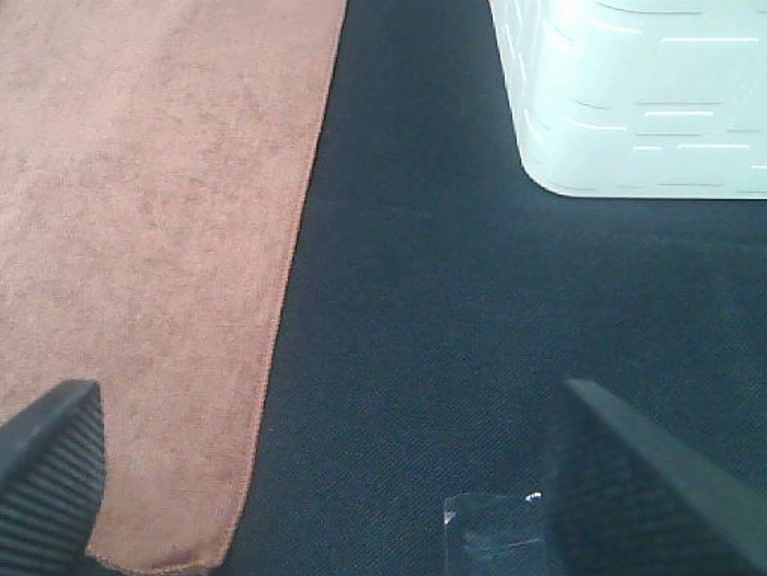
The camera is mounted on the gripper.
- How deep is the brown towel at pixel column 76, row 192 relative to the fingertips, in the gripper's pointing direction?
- 35.0 cm
